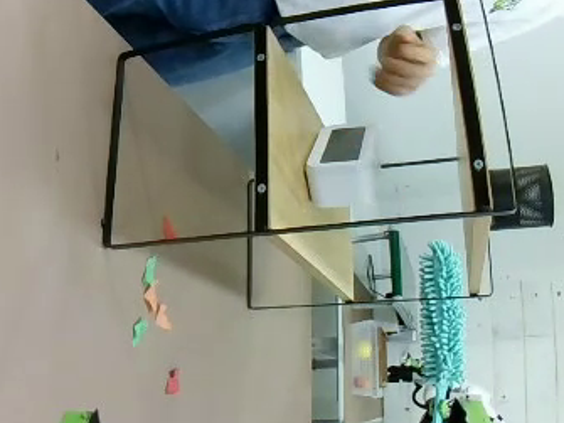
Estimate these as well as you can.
> What's the distance between the surface at column 371, row 339 and the surface at column 204, row 410?
1866 mm.
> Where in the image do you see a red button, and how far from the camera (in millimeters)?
Not in view.
> Give the pixel coordinates of a shelf.
column 292, row 155
